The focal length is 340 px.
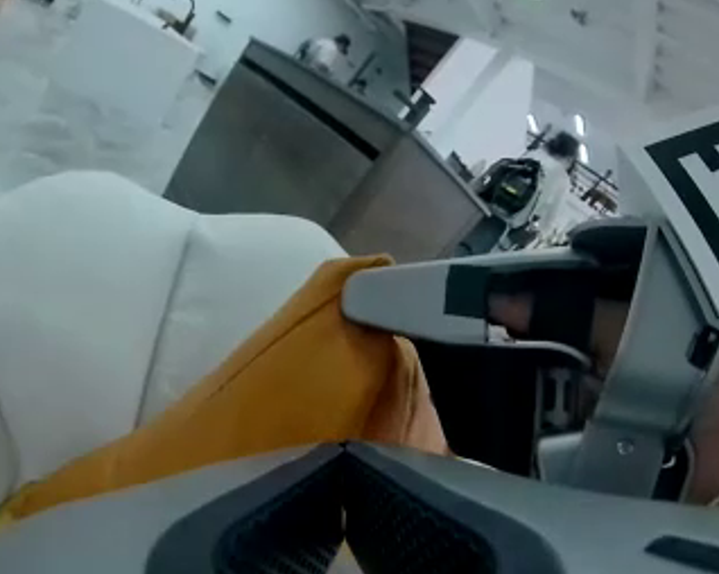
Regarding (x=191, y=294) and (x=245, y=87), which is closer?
(x=191, y=294)

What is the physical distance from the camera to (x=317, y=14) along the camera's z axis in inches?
172.23

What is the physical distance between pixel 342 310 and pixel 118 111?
2.35 meters

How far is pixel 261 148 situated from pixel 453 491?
0.84 m

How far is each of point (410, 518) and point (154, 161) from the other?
1959 millimetres

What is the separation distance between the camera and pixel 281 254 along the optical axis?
1.296ft

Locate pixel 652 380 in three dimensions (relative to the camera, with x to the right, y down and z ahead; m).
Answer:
(0.076, 0.025, 0.073)

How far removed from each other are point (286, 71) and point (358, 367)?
0.86m

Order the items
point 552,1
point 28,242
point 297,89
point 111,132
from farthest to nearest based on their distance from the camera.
point 552,1 → point 111,132 → point 297,89 → point 28,242

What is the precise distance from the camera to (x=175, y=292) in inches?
13.72

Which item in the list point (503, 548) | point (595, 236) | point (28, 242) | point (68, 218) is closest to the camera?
point (503, 548)

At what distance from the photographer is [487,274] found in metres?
0.12

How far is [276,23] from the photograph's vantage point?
4.19 m

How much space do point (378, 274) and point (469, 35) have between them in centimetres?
469.4

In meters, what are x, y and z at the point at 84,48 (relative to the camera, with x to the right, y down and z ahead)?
(-1.519, -1.318, 1.315)

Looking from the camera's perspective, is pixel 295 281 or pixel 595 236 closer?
pixel 595 236

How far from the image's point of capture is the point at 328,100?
65.3cm

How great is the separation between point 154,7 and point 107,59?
3083 millimetres

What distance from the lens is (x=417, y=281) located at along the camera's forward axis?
0.428 feet

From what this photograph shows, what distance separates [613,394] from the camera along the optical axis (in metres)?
0.08

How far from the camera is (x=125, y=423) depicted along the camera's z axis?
33.0 centimetres

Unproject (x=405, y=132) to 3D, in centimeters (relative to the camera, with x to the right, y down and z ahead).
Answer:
(7.9, -25.9, 53.8)

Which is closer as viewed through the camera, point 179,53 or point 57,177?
point 57,177
